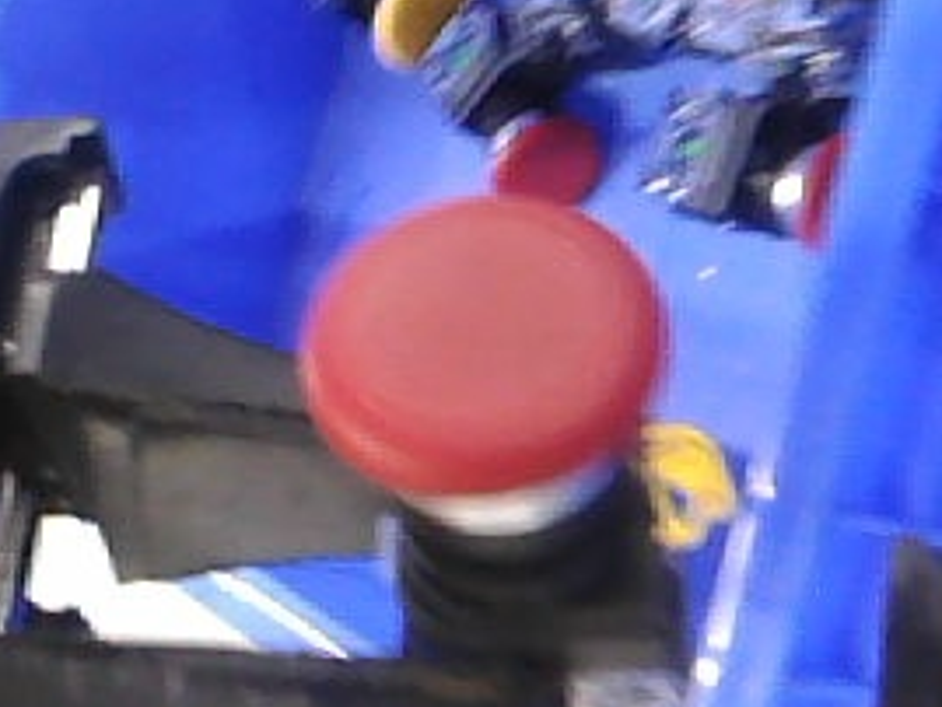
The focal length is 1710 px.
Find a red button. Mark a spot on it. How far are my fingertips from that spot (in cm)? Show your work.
Where the fingertips would meet: at (409, 696), depth ≈ 11.7 cm
Red button: at (481, 351), depth ≈ 16.8 cm
Forward = object depth - fingertip depth = 16.8 - 11.7 = 5.1 cm
Right of the fingertips ≈ 0.7 cm
Down from the fingertips ≈ -2.0 cm
Distance = sqrt(forward^2 + right^2 + down^2) = sqrt(5.1^2 + 0.7^2 + (-2.0)^2) = 5.5 cm
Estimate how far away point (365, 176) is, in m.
0.645
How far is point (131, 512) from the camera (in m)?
0.233
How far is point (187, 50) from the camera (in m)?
0.646
